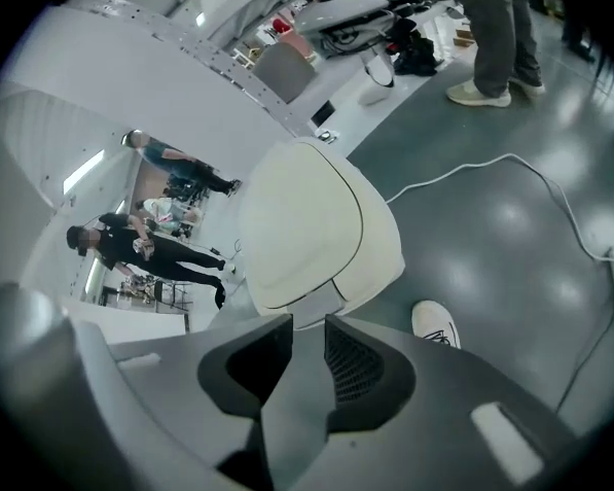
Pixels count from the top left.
Find the distance between the bin lid at (312, 220) and the camera. Use a full sentence. Relative to the camera, the bin lid at (312, 220) sits at a depth of 16.3 cm.
Depth of the surface at (223, 165) from the viewer? Use a full sentence. The camera's distance to the surface at (223, 165) comes out to 41.8 cm.
The surface at (294, 371) to the bin lid at (312, 220), how far? Use a full sentence. Taking depth into account, the surface at (294, 371) and the bin lid at (312, 220) are 64.9 cm apart.
Determine the distance from the surface at (223, 165) to the surface at (384, 130). Use a full sentence. The 3D distance between the surface at (223, 165) and the surface at (384, 130) comes to 62.9 cm.
Give the depth of the surface at (215, 123) relative to the camera. Use a full sentence. From where the picture was taken, the surface at (215, 123) is about 29.5 cm away.
How far away from the viewer does the surface at (294, 371) sit? Use a full sentence. Measured from the camera, the surface at (294, 371) is 52.9 cm away.
Tell me the distance from the camera to the surface at (292, 176). Use a full sentence. The surface at (292, 176) appears at a camera distance of 19.5 cm.
